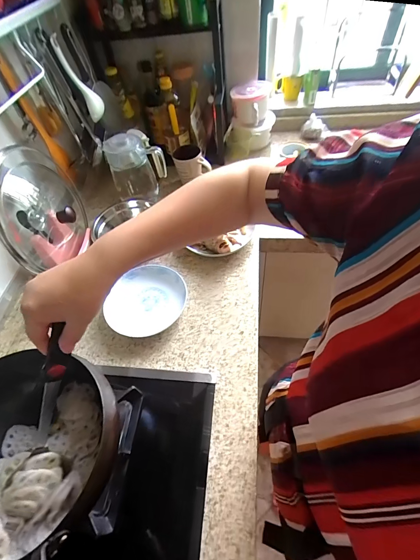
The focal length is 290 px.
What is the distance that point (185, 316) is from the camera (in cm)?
69.1

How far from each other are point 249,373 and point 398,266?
0.450 metres

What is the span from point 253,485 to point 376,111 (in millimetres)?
1333

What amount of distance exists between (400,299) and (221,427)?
45.4 centimetres

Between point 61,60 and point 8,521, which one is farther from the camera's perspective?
point 61,60

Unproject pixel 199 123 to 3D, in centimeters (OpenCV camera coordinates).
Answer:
(-3.3, -52.2, 96.1)

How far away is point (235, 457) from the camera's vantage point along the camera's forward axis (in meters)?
0.518

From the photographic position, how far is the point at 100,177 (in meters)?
0.897

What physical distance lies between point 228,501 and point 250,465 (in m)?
0.065

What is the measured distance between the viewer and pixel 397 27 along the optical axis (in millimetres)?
1100

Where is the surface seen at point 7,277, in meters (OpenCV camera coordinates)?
(-0.490, -0.005, 0.696)

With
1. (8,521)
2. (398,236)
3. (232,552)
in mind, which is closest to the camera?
(398,236)

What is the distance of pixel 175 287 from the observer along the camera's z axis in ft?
2.385

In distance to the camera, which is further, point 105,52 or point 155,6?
point 105,52

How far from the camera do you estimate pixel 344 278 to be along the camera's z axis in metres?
0.232

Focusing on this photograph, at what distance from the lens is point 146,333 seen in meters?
0.676

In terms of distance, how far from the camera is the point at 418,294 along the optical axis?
18.7cm

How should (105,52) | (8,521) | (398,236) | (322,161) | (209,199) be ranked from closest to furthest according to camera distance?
(398,236), (322,161), (209,199), (8,521), (105,52)

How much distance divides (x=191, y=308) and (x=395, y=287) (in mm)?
532

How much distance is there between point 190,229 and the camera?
0.350 metres

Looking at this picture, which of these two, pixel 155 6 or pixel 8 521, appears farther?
pixel 155 6

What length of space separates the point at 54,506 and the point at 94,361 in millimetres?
299

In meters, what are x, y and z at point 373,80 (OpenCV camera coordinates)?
(0.677, -0.824, 1.192)
